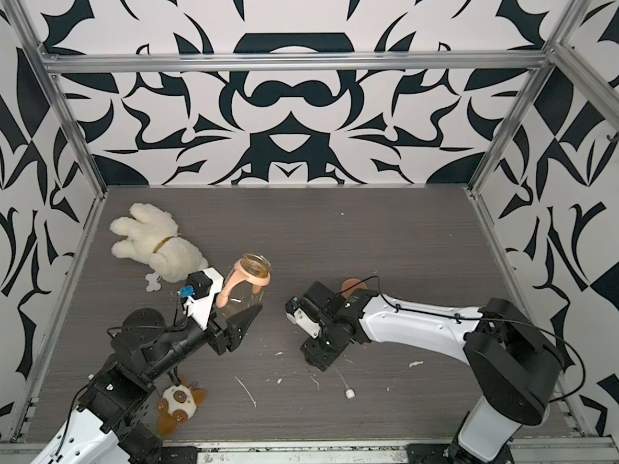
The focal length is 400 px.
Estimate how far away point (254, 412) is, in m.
0.83
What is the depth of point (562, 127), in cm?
91.7
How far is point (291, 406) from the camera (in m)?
0.83
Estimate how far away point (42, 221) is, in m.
0.98
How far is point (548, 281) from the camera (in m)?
0.96
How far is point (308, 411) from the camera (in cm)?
82.7
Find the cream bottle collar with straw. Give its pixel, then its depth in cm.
(349, 393), 83.5 cm
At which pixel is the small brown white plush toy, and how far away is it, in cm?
(179, 403), 80.5 cm
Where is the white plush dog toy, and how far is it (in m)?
(153, 239), 0.980 m
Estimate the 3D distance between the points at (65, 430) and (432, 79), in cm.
105.4
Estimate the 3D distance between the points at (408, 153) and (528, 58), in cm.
36.2
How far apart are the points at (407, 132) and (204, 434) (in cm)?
93.7
